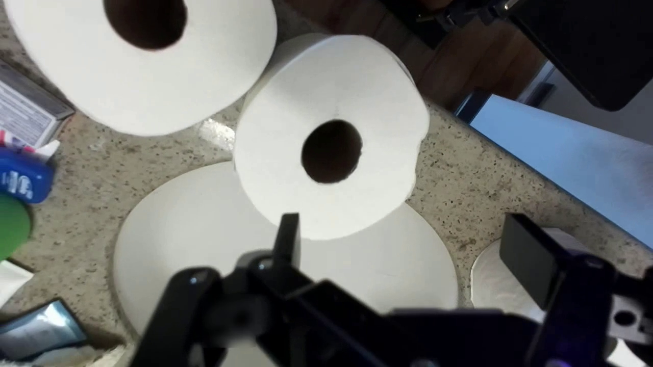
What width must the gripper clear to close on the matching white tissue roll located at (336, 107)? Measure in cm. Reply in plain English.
I'd say 11.8 cm.
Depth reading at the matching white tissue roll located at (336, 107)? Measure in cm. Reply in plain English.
Its depth is about 23.0 cm.
